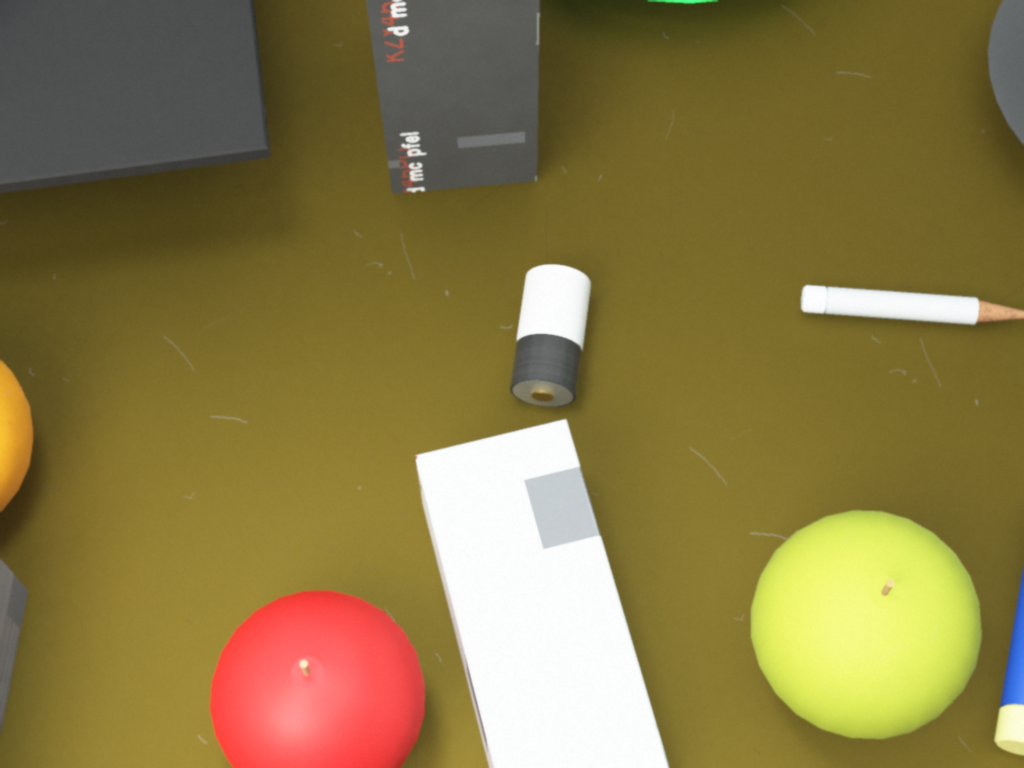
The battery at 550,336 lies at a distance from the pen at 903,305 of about 14.3 centimetres.
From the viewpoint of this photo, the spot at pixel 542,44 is 75.5 centimetres away.
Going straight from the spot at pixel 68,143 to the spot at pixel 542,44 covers 21.8 centimetres.
